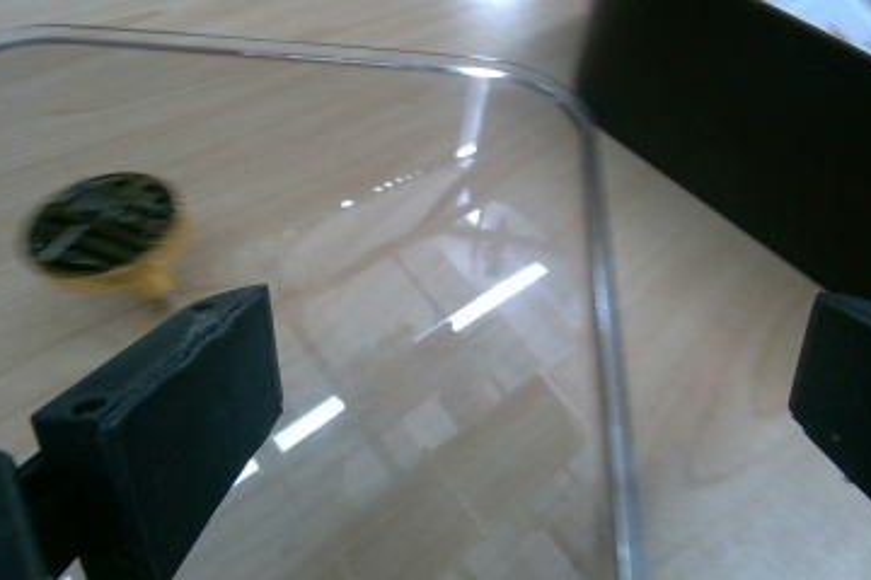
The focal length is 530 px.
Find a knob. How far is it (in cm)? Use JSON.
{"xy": [102, 230], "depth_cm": 11.7}
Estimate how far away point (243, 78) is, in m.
0.21
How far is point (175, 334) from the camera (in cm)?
6.6
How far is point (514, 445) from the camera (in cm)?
12.9
